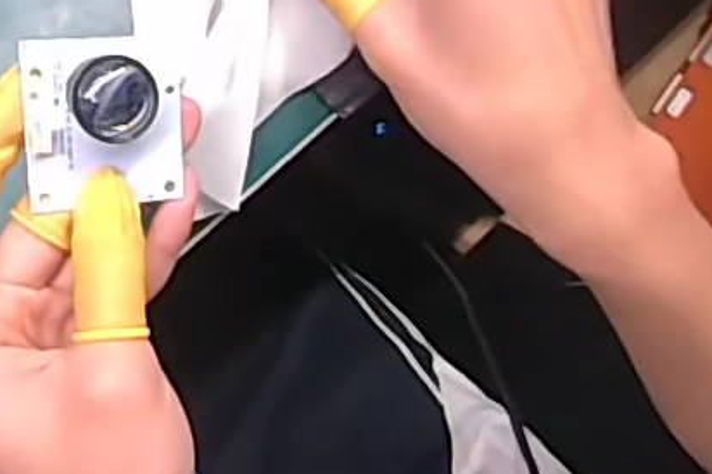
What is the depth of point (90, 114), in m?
0.268
